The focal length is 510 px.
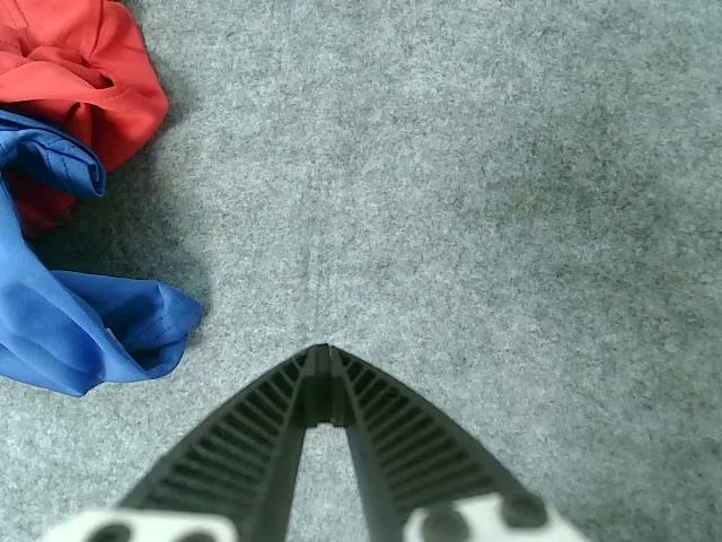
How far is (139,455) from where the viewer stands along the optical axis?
29.8 cm

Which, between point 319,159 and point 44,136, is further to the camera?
point 319,159

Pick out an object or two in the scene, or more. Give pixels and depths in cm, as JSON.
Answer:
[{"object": "crumpled red shirt", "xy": [79, 69], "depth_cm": 26.1}, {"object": "crumpled blue shirt", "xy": [68, 315], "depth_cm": 24.2}]

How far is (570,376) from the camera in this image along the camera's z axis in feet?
0.86

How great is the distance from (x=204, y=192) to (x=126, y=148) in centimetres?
4.8

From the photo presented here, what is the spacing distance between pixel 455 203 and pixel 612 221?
7.9 cm

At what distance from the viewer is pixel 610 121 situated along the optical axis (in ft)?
0.85

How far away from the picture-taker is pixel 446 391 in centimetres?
27.2

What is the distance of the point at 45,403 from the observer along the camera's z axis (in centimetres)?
30.8

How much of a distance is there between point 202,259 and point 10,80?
0.12m

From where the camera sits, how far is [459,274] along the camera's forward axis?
0.890 feet

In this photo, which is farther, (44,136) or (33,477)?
(33,477)

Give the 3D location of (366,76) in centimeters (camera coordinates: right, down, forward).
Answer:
(0.4, -10.7, 27.8)

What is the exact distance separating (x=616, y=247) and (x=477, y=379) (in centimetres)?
9.8

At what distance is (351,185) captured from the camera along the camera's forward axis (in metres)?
0.28

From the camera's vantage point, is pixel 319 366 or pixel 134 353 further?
pixel 134 353

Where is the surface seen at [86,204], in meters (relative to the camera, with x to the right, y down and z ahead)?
(-0.162, -0.040, 0.304)

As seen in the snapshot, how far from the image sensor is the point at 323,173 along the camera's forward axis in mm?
281
